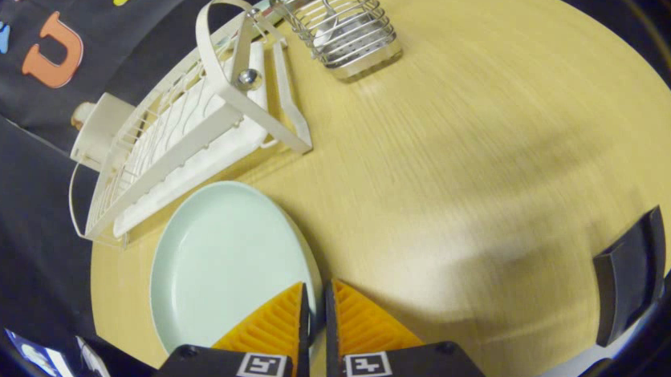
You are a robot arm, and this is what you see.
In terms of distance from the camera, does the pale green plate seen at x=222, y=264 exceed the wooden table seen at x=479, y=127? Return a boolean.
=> true
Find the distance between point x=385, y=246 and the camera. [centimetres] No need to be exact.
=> Maybe 15 cm.
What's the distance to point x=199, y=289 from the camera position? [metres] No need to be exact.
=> I'd say 0.19 m.
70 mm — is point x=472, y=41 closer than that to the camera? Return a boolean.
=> false
